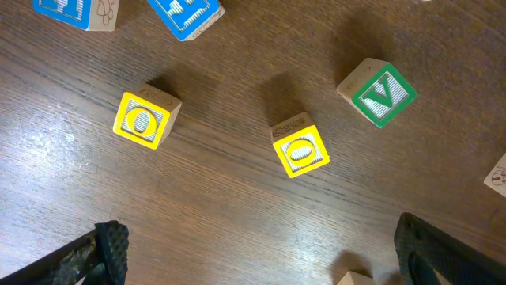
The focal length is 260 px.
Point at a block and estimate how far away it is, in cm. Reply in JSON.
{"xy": [375, 88], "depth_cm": 15.3}
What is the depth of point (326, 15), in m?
0.166
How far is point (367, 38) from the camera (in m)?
0.171
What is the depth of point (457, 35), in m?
0.170
